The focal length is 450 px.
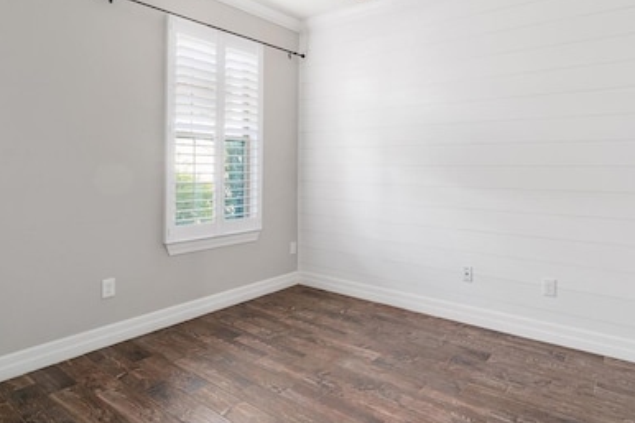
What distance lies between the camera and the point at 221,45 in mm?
3669

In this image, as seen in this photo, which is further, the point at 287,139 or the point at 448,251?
the point at 287,139

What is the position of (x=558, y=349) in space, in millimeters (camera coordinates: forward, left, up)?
(2911, -1611, -908)

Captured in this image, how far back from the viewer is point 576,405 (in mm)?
2278

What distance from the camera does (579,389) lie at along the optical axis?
2419mm

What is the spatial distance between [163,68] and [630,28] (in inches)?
126

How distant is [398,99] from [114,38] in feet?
7.09

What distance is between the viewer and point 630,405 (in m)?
2.24

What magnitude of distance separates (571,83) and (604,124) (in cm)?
35

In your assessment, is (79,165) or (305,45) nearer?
(79,165)

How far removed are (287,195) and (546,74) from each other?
2.57 metres

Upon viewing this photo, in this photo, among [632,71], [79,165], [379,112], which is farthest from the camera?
[379,112]

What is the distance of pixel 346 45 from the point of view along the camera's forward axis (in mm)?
4040

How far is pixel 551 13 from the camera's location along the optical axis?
110 inches

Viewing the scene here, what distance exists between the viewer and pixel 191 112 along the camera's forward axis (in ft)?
11.6

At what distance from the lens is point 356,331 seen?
3.35m

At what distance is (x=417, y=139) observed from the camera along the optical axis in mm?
3602

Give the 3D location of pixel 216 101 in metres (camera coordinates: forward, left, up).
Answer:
(3.69, 0.81, 0.92)

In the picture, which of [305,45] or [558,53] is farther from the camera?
[305,45]

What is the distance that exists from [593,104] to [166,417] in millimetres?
3044

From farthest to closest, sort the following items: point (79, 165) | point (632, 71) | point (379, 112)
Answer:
point (379, 112) → point (79, 165) → point (632, 71)

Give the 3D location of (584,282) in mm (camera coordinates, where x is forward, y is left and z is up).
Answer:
(2833, -1773, -461)

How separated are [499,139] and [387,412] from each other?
199 cm
